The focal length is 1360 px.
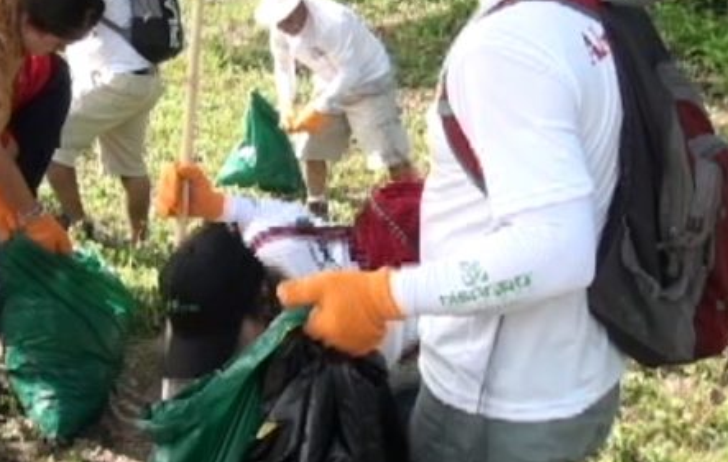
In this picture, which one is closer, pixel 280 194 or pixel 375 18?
pixel 280 194

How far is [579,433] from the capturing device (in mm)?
2058

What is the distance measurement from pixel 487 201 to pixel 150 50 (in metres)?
3.38

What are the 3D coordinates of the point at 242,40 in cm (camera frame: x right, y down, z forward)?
(-81, -127, 897)

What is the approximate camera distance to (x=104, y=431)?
13.1 ft

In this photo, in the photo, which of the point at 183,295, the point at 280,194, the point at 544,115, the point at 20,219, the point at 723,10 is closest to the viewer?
the point at 544,115

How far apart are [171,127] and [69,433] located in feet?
11.0

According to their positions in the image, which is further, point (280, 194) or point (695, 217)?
point (280, 194)

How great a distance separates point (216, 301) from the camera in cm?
276

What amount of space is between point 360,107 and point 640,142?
374cm

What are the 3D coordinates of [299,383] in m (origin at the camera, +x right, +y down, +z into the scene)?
(-0.11, 0.25, 2.27)

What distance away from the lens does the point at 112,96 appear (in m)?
5.15

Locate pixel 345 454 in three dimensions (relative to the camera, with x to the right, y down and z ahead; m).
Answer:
(-0.03, 0.36, 2.19)

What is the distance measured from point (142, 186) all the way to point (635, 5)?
12.5 ft

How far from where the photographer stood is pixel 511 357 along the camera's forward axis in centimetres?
201

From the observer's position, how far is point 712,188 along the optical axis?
1.95 m

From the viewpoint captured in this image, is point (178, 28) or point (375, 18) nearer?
point (178, 28)

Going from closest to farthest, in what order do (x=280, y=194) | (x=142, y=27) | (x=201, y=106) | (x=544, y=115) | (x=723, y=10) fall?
(x=544, y=115) < (x=142, y=27) < (x=280, y=194) < (x=201, y=106) < (x=723, y=10)

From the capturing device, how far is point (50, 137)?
14.2 ft

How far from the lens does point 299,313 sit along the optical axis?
7.44 feet

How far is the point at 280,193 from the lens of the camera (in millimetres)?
6070

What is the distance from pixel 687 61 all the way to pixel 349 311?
21.9 ft

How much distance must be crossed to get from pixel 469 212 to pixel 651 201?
26cm
